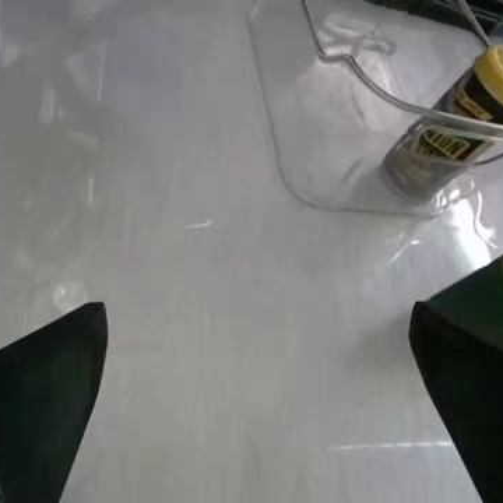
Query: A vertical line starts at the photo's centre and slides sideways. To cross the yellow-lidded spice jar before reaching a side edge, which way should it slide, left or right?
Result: Right
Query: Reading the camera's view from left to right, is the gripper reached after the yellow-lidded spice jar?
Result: No
